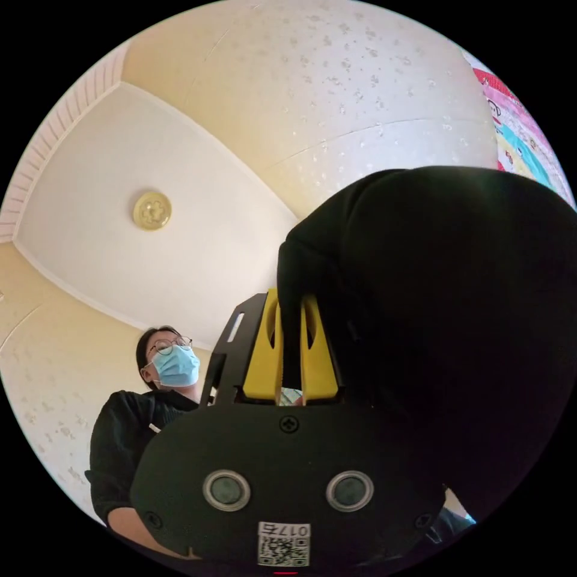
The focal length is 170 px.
> Using depth, how far is the spot at (280,235) from the spot at (224,316)? Round it. Tell me briefly.
About 144 centimeters, straight-line.
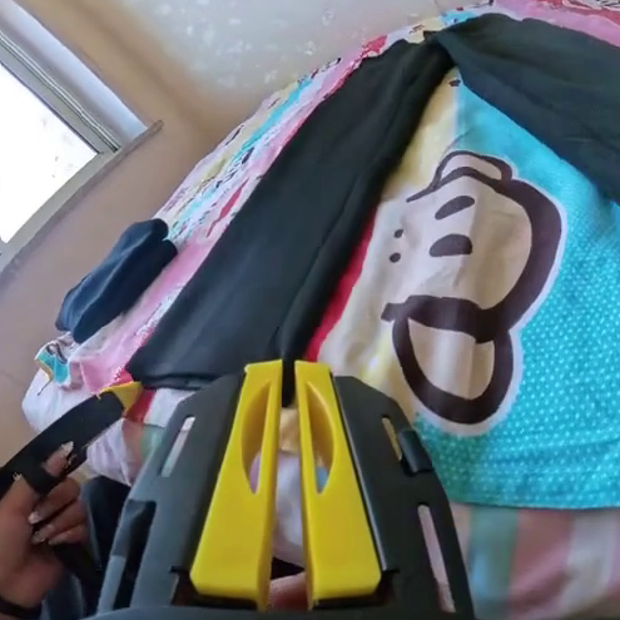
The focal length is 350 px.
> Using depth, how far is the spot at (124,95) from the spot at (159,173)? Round it. Tell me briefly.
About 50 centimeters, straight-line.
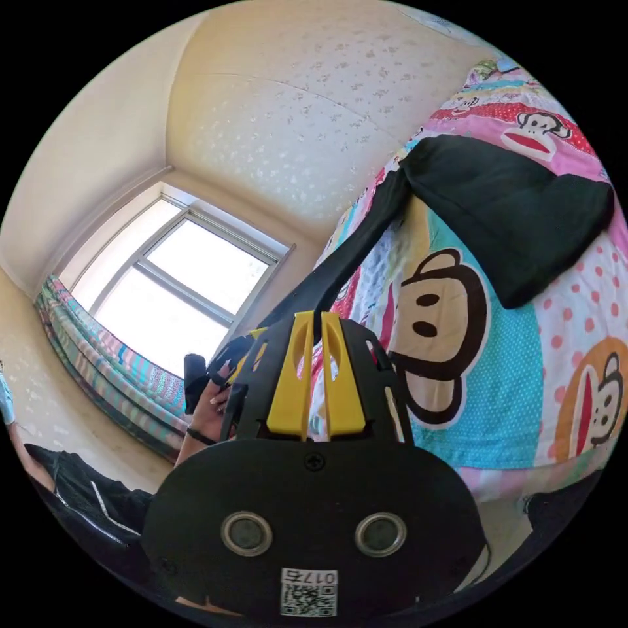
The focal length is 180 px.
> Using depth, how far is the spot at (163,314) from the spot at (207,203)? Round it. Tell me briefly.
About 133 centimeters, straight-line.
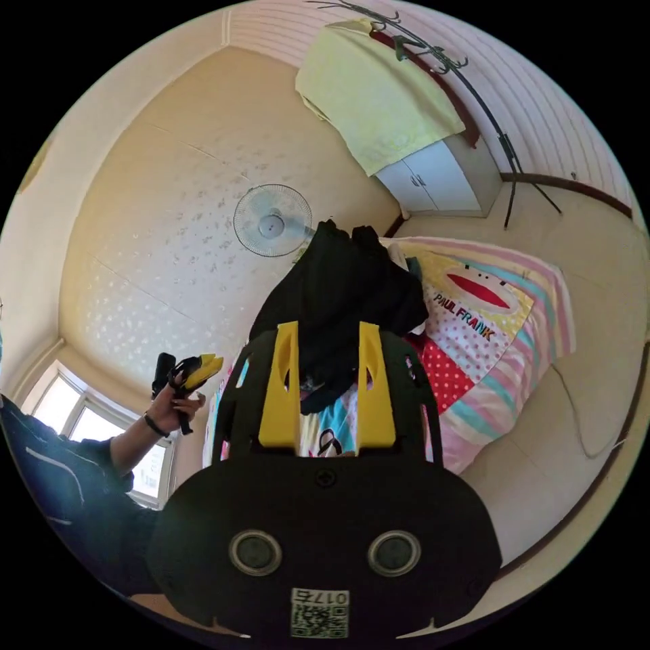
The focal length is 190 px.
> Using depth, how far is the spot at (447,342) from the spot at (307,450)? Round it. Tell me briefly.
About 44 centimeters, straight-line.
